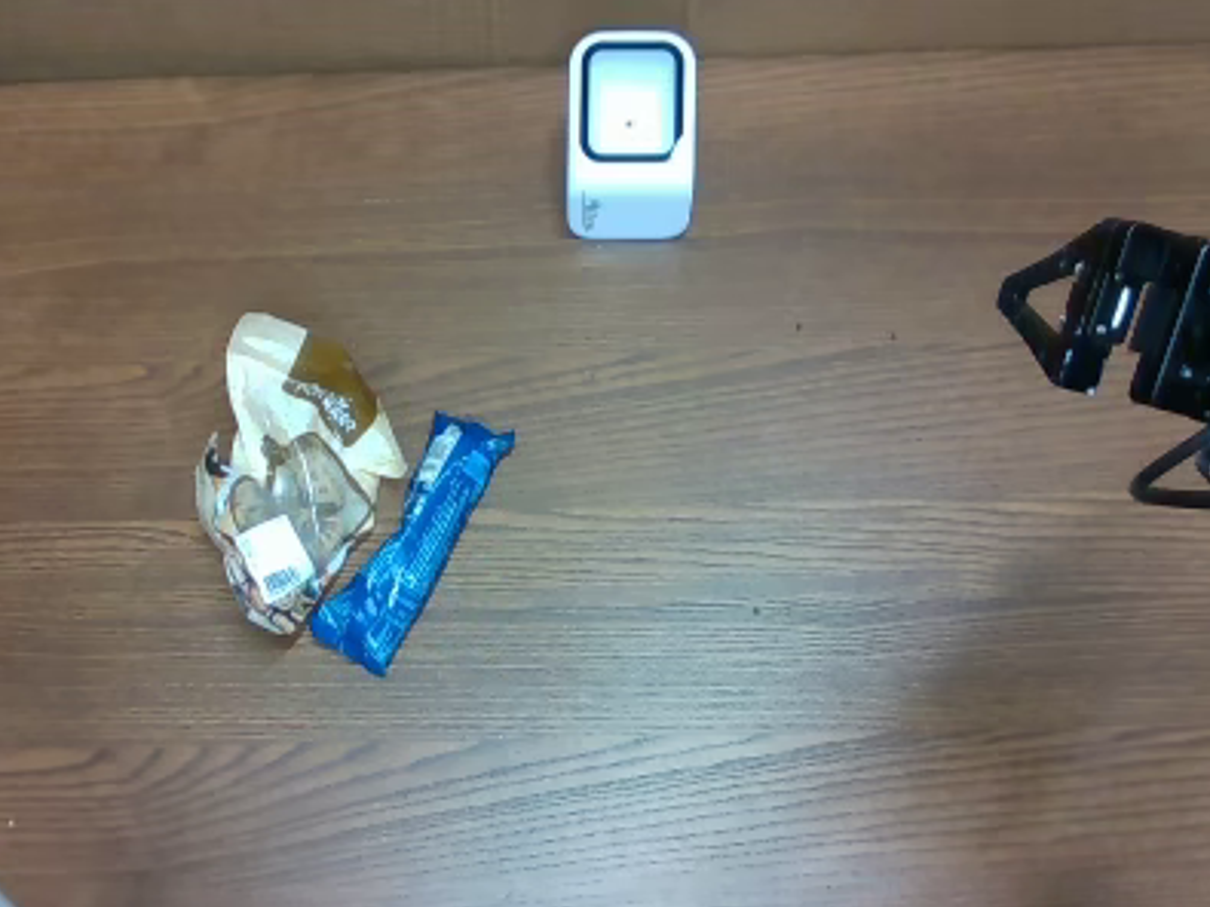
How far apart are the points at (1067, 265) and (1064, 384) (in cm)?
5.1
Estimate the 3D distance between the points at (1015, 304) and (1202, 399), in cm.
9.1
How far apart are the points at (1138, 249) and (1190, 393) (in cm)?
6.0
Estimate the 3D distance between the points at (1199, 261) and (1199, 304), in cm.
1.7
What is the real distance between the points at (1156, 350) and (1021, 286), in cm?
7.9
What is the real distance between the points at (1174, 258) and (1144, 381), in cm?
4.7
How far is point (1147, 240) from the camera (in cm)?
54.4
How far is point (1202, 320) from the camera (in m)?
0.54
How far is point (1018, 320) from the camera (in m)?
0.60
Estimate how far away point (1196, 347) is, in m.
0.54
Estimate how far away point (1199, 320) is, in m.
0.54
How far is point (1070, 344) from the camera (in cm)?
55.2
